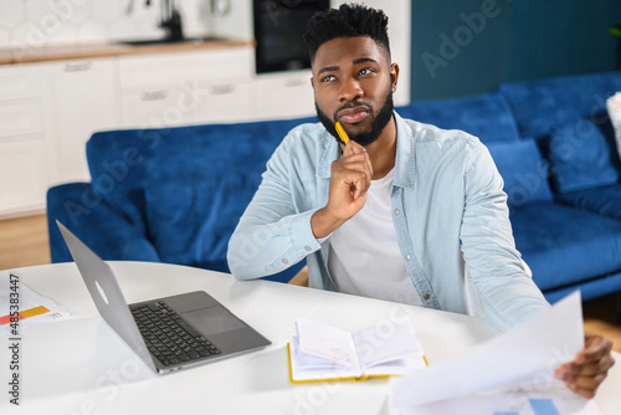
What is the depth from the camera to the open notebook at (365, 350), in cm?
111.4
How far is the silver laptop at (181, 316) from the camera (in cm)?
120.4
